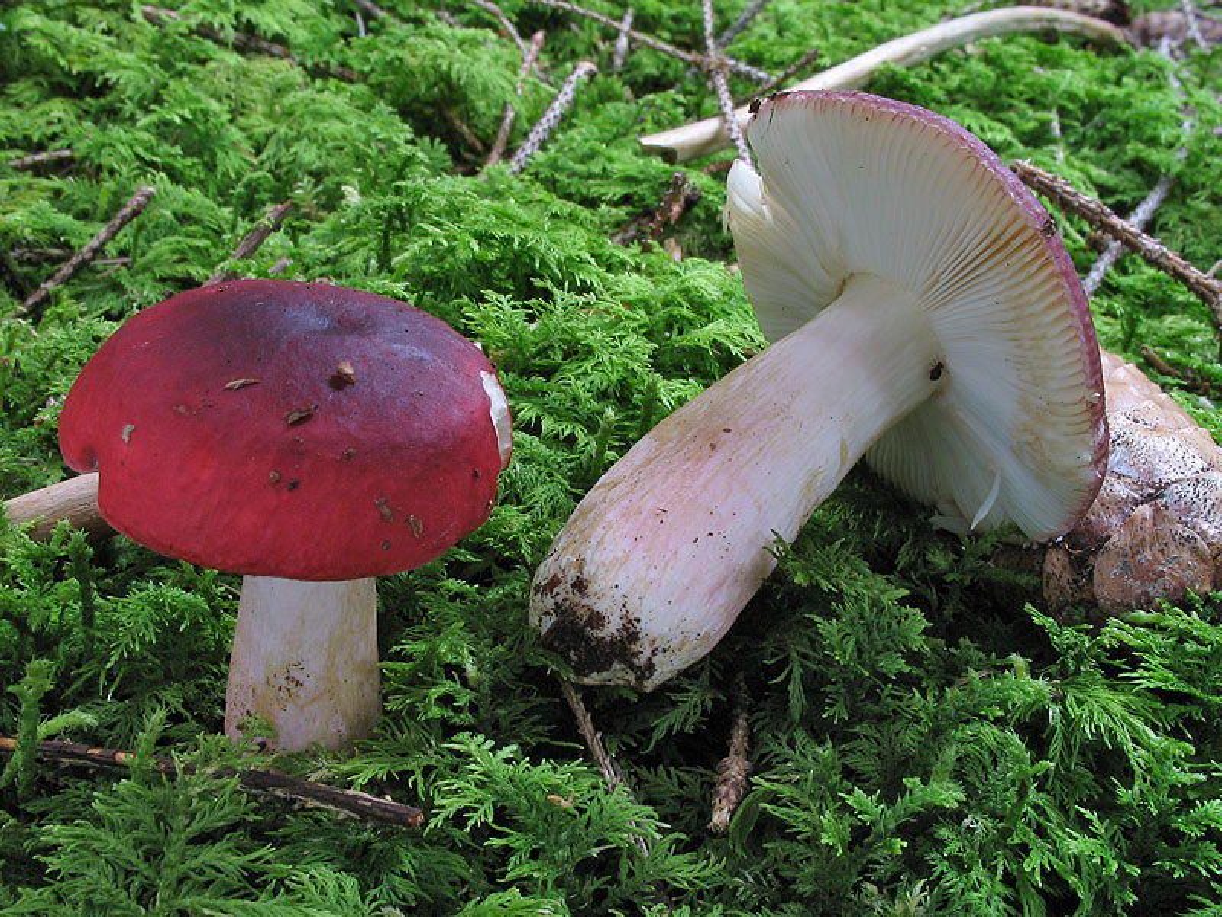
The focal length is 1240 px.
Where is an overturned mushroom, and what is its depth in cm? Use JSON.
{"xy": [842, 381], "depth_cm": 23.3}
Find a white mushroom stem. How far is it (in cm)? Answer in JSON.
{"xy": [727, 489], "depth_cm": 22.0}
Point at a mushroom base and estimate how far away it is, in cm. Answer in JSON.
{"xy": [306, 662], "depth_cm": 20.3}
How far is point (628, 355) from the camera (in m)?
0.278
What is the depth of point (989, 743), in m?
0.205
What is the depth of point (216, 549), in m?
0.171
